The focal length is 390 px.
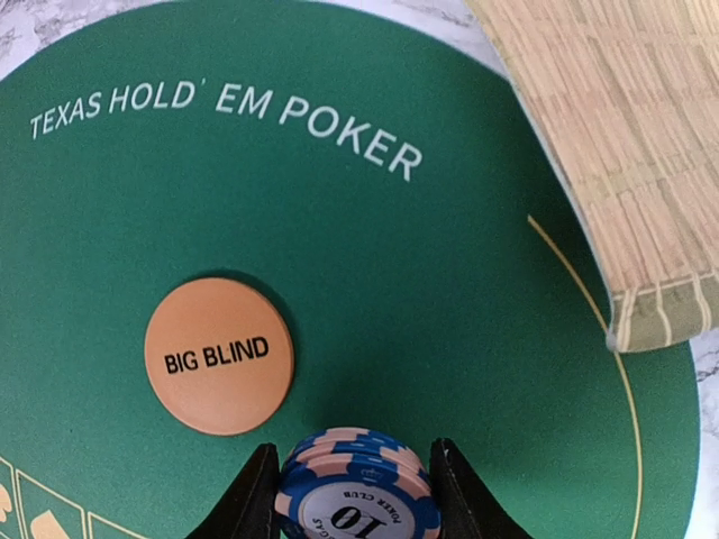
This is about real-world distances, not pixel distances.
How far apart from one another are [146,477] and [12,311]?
0.09 metres

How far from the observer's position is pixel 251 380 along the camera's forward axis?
0.359 feet

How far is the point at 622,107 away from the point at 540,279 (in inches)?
2.55

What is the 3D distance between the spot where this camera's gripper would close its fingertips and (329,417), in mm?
20

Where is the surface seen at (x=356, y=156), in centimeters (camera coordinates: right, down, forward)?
(0.2, -3.4, 11.6)

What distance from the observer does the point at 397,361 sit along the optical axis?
4.37 inches

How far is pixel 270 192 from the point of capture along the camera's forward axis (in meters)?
0.12

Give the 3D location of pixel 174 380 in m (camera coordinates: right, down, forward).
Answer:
(-0.055, 0.036, 0.110)

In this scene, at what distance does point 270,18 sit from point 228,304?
4.08 inches

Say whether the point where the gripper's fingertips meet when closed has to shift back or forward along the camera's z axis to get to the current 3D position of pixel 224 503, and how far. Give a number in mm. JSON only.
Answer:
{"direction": "back", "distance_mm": 29}

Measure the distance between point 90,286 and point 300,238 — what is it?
7.9 cm

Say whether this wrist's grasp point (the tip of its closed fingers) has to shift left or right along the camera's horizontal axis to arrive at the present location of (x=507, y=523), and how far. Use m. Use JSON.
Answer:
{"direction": "right", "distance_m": 0.028}

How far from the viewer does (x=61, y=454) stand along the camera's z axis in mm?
112

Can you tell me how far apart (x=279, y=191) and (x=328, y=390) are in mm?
62

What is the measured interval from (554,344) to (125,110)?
17.1cm

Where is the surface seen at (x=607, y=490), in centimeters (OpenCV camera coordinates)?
(9.5, 8.3, 10.5)

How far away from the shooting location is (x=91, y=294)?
116 mm

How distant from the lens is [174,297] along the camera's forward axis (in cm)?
11.2

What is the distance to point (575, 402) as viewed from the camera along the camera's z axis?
0.11 m

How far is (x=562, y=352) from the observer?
109 millimetres

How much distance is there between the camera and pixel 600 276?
111 millimetres

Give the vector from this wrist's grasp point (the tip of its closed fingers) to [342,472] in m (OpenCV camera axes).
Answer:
(-0.003, -0.007, -0.017)

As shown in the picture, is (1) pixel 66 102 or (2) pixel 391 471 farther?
(1) pixel 66 102

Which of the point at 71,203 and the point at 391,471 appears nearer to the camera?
the point at 391,471
